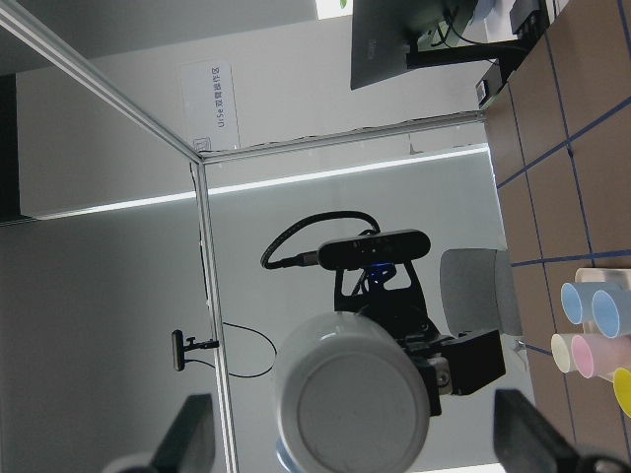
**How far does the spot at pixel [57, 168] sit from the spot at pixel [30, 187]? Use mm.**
~214 millimeters

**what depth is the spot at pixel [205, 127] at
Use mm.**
About 2850 millimeters from the camera.

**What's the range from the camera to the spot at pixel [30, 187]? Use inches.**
Depth: 111.4 inches.

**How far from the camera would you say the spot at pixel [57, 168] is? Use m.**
Around 2.817 meters.

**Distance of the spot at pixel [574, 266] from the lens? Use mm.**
Around 994 millimeters.

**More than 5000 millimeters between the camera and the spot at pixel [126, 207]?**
No

